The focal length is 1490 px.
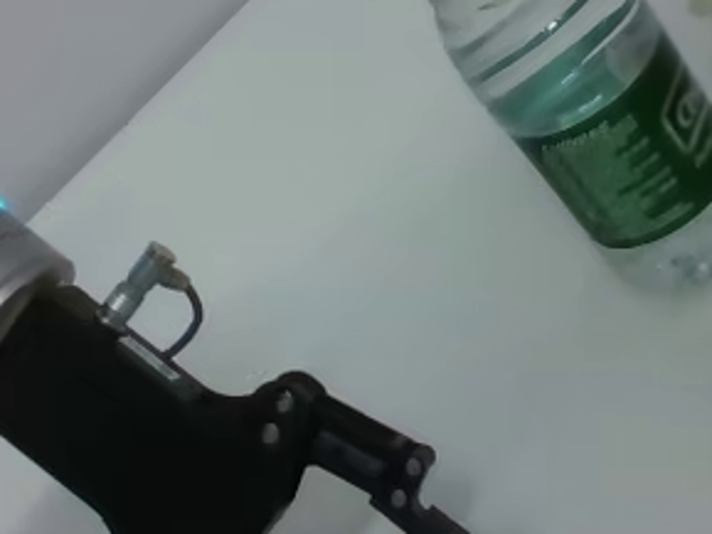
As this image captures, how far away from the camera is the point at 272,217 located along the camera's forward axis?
2.376ft

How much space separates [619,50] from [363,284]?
0.698ft

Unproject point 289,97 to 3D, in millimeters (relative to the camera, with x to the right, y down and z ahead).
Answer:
(-36, -92, 808)

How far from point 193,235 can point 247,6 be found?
233 millimetres

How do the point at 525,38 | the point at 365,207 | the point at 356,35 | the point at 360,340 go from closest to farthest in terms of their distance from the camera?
the point at 525,38, the point at 360,340, the point at 365,207, the point at 356,35

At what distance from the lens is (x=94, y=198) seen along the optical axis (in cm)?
88.3

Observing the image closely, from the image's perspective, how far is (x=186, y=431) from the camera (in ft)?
1.37

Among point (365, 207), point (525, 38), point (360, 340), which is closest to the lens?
point (525, 38)

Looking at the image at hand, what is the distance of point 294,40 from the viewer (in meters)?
0.86

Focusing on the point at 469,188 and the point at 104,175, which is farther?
the point at 104,175

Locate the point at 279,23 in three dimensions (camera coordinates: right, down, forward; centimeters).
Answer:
(-4.5, -14.6, 89.2)

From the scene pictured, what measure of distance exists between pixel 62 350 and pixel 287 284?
24.7 centimetres

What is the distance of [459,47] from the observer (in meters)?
0.45

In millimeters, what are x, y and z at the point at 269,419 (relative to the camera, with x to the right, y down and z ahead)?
(-24, 42, 416)

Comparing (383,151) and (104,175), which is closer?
(383,151)

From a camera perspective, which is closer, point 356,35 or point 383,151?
point 383,151

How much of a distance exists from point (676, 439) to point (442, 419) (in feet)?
0.34

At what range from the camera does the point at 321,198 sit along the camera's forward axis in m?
0.70

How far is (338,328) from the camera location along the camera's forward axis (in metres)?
0.62

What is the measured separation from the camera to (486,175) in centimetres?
62.6

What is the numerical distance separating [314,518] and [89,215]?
1.236ft

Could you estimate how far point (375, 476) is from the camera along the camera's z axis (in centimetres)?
42.2

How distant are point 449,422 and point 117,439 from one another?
143 mm
